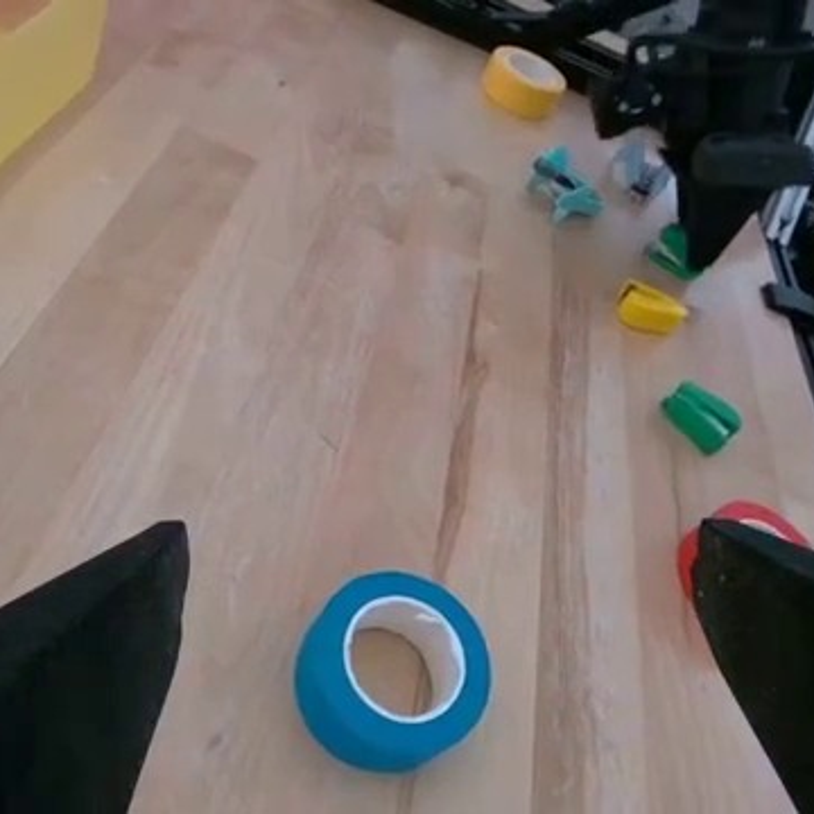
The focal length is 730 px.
<question>You're looking through the wrist camera. How would you move to aim straight at the blue clip seen at (x=557, y=182)?
(A) left by 4.6 in, then down by 1.4 in
(B) right by 4.6 in, then down by 1.4 in
(C) right by 4.6 in, then up by 1.4 in
(D) left by 4.6 in, then up by 1.4 in</question>
<answer>C</answer>
<question>You're looking through the wrist camera. How would you move to aim straight at the blue tape roll seen at (x=383, y=742)?
(A) left by 0.2 in, then up by 4.4 in
(B) left by 0.2 in, then down by 4.4 in</question>
<answer>B</answer>
<question>From this vantage point, how far off is the blue clip seen at (x=557, y=182)?
(A) 19.3 in
(B) 31.0 in</question>
<answer>A</answer>
<question>How much further along its pointing direction must the tool tip go to reach the level of the blue tape roll seen at (x=383, y=742)?
(A) 13.9 in
(B) 3.0 in
(C) 6.5 in</question>
<answer>B</answer>
